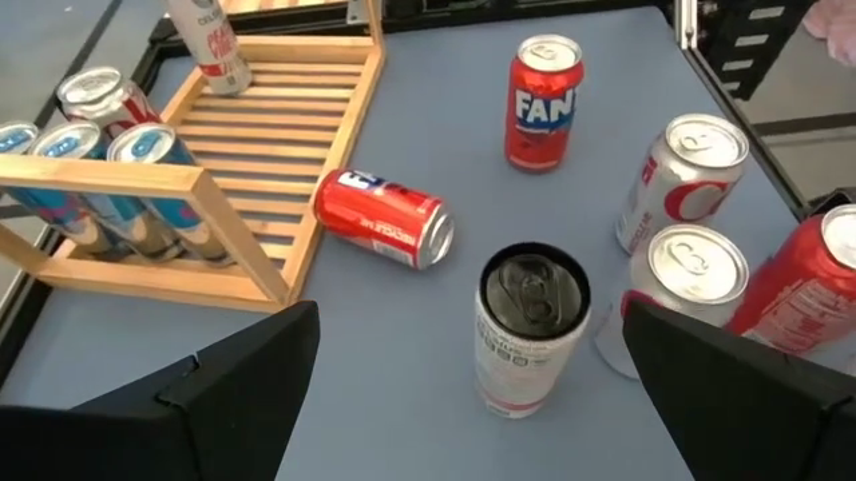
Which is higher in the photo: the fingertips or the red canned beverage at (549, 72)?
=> The red canned beverage at (549, 72).
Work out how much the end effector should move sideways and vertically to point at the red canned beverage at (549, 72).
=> Right 8.9 centimeters; up 6.7 centimeters.
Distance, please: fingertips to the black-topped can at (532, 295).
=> 11.7 centimeters.
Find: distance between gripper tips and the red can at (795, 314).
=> 29.1 centimeters.
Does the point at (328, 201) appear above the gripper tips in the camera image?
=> Yes.
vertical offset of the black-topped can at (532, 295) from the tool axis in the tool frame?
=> Down 4.4 centimeters.
